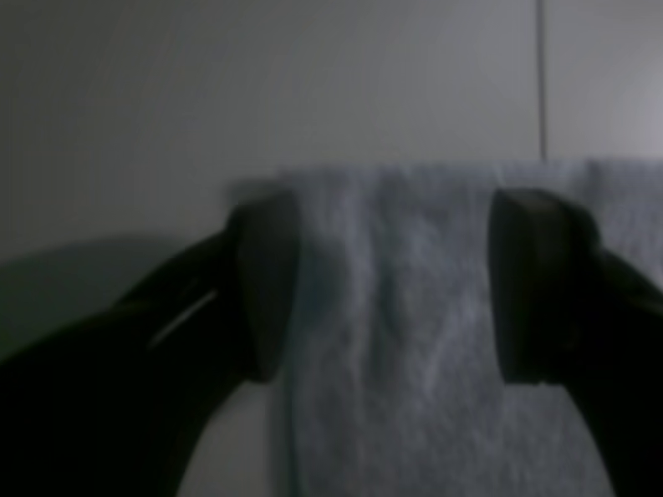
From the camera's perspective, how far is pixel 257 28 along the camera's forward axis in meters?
0.142

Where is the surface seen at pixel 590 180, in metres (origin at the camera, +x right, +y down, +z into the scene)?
(0.089, -0.023, 0.143)

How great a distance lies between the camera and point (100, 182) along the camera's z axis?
0.468 ft

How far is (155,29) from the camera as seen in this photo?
0.464ft

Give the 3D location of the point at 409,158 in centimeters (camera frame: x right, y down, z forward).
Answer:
(2.5, -2.9, 14.3)

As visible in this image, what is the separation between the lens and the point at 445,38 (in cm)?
14.1

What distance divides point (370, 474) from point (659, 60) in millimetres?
170

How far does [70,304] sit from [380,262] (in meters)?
0.090

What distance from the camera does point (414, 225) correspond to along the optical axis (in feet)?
0.471

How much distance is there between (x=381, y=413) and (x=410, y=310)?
3.3cm

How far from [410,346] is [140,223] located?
88 millimetres

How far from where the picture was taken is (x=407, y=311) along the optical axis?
14.2 cm

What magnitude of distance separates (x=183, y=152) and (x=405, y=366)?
93 mm

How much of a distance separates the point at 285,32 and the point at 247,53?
0.013 m

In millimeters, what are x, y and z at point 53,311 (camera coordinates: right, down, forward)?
(-78, 18, 145)

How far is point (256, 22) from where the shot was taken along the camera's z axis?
0.465ft

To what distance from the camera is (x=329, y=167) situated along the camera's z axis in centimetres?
14.3

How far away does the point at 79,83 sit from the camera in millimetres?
142
